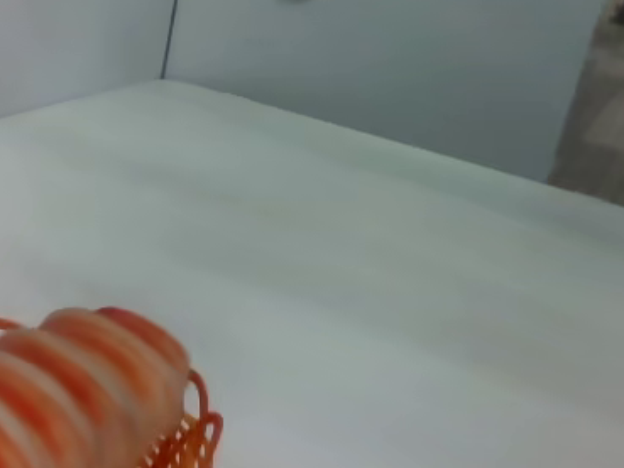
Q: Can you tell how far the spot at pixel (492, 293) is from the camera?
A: 59.1 cm
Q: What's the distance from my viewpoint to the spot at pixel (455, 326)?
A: 53.5 cm
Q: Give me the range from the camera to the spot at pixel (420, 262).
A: 61.0 cm
